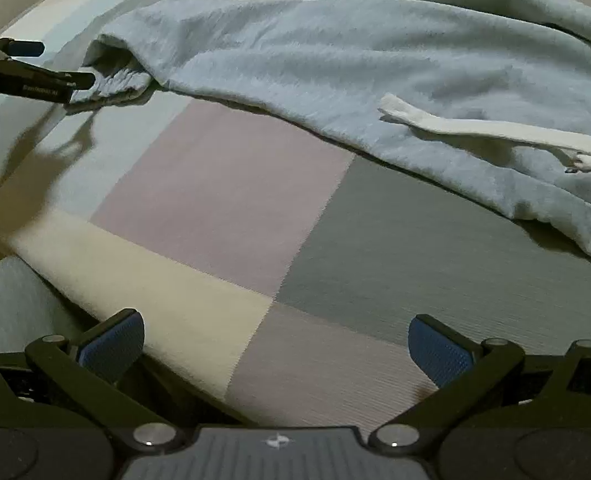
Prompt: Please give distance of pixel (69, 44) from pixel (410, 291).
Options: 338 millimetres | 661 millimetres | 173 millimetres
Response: 661 millimetres

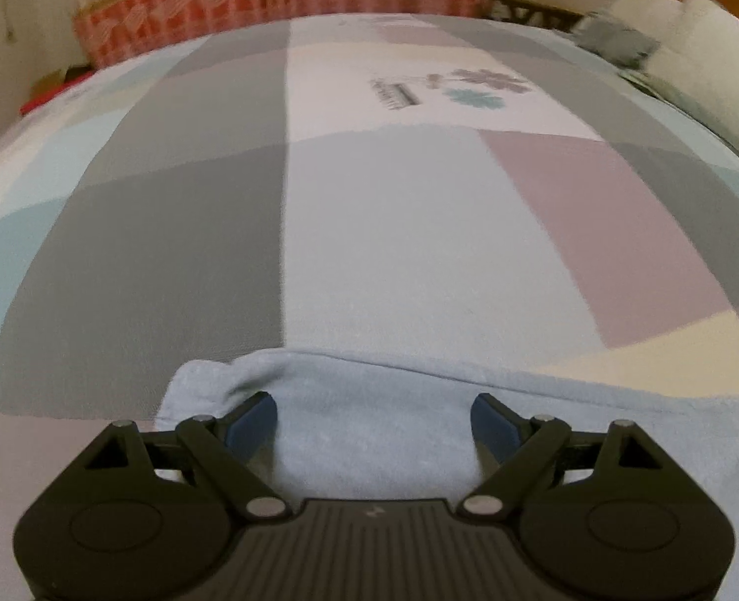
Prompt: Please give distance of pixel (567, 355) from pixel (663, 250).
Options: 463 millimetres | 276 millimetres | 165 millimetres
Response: 165 millimetres

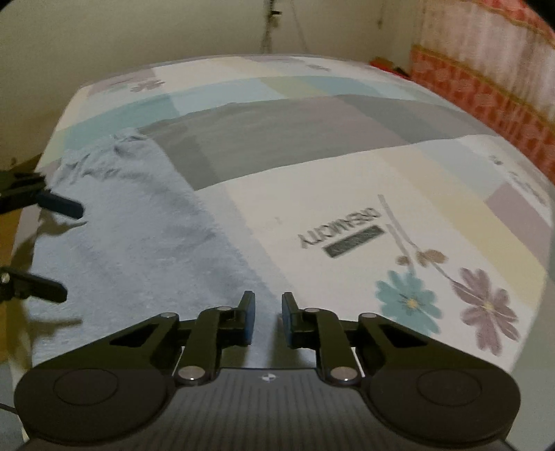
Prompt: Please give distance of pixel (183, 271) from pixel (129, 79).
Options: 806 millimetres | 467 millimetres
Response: 806 millimetres

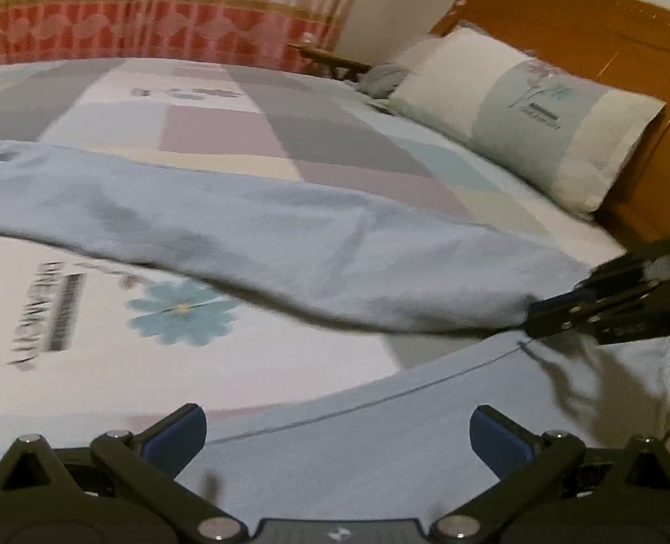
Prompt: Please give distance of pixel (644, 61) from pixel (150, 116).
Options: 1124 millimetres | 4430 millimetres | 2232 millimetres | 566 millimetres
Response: 1124 millimetres

